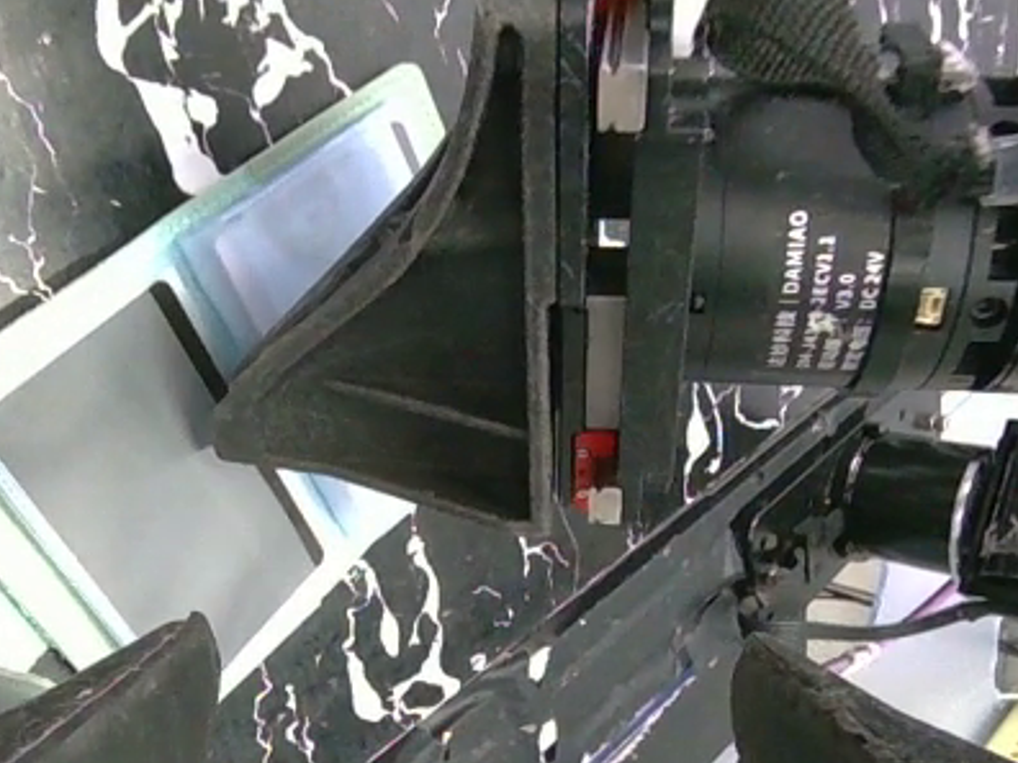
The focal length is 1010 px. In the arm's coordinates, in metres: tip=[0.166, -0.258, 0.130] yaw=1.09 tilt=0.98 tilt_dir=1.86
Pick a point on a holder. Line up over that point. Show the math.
Holder: pixel (116, 448)
Going straight down, the gripper lands at: (114, 519)
Gap right in the image ≈ 0.002 m
Gap up in the image ≈ 0.016 m
Image right, in the arm's axes = (cos(yaw), sin(yaw)) = (cos(1.09), sin(1.09)) = (0.462, 0.887)
Image up, in the arm's axes = (-sin(yaw), cos(yaw)) = (-0.887, 0.462)
Move = gap right × image right + gap up × image up = 0.002 × (0.462, 0.887) + 0.016 × (-0.887, 0.462) = (-0.013, 0.009) m
New position = tip + move = (0.166, -0.258) + (-0.013, 0.009) = (0.153, -0.249) m
Distance to move = √((-0.013)² + 0.009²) = 0.016 m
Lined up to begin with (within 0.02 m)? 0.016 < 0.02, so yes
